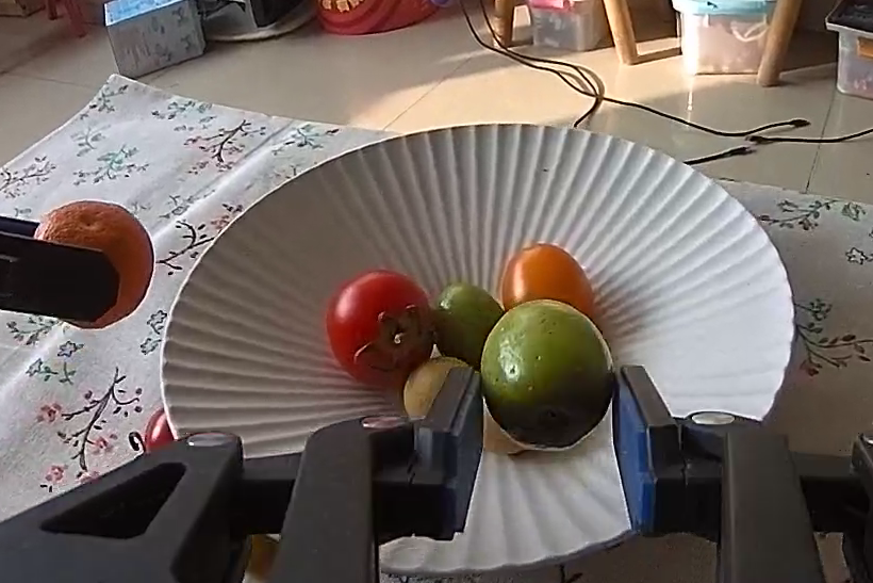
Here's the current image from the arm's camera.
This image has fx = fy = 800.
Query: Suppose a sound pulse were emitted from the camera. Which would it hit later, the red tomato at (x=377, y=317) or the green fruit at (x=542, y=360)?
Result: the red tomato
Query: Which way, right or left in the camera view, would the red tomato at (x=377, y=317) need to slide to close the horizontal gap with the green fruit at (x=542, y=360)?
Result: right
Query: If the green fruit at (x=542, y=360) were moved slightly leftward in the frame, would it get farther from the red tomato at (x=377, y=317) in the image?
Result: no
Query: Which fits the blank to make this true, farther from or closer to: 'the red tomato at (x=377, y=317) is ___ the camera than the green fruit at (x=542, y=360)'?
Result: farther from
